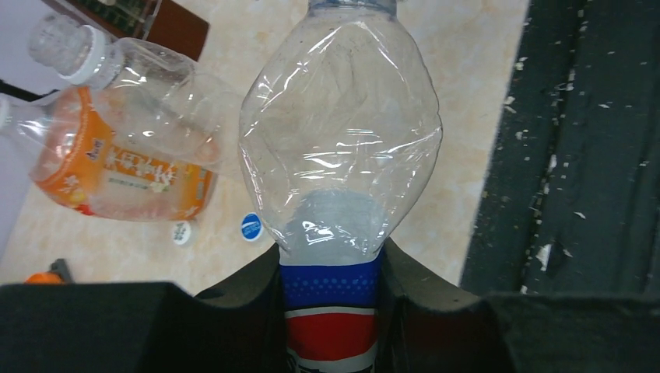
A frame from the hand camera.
true distance the spot at pixel (53, 28) to the blue-label bottle near (340, 147) (inches) = 6.6
true distance the loose white cap near (182, 233) to the spot at pixel (349, 327) (inches) = 13.0
true distance the spot at pixel (500, 210) to the spot at pixel (486, 89) (inches) = 3.8
true distance the spot at pixel (296, 345) to the spot at pixel (560, 179) (inches) = 8.7
camera depth of the loose white cap near (182, 233) (inches) = 14.6
depth at the blue-label bottle near (340, 147) (inches) = 3.5
the spot at pixel (53, 28) depth (inches) = 6.3
the spot at pixel (486, 89) distance from lens (inches) = 10.5
